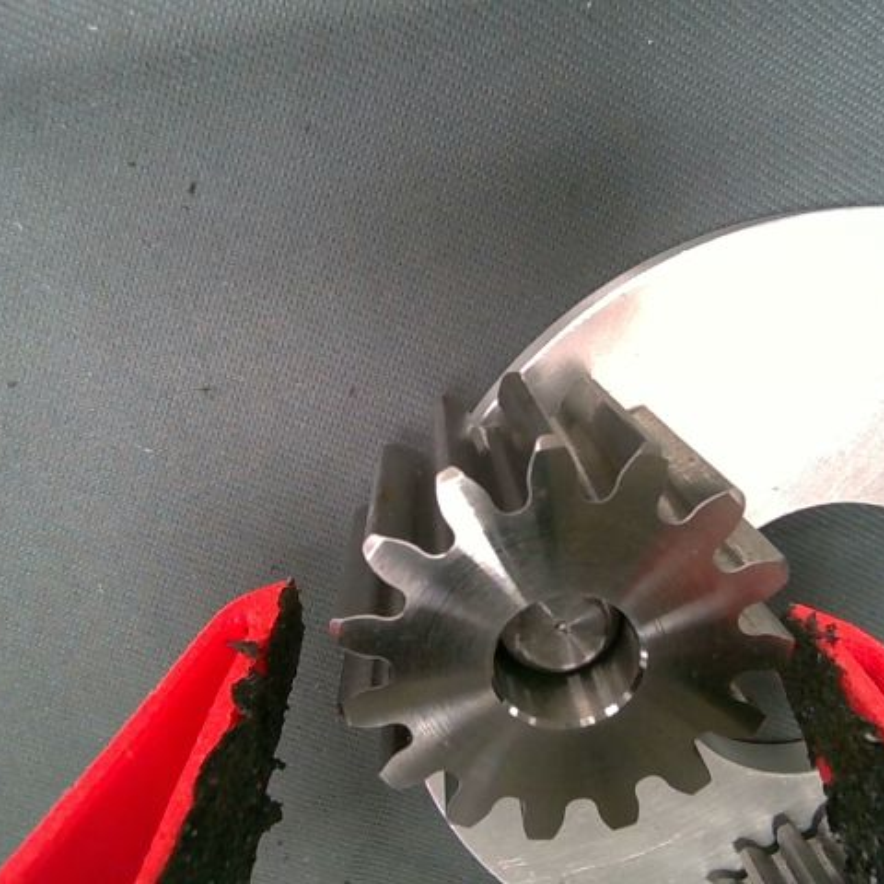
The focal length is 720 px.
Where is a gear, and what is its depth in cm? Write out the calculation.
Location: (569, 625)
Edges: (365, 553), (749, 672)
Apparent size = sqrt((749 - 365)^2 + (672 - 553)^2) = 402 px
True size: about 4.6 cm
Depth = focal length * true size / apparent size = 720 * 4.6 / 402 = 8.2 cm
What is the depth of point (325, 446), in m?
0.110
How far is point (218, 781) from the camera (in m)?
0.068
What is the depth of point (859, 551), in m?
0.123
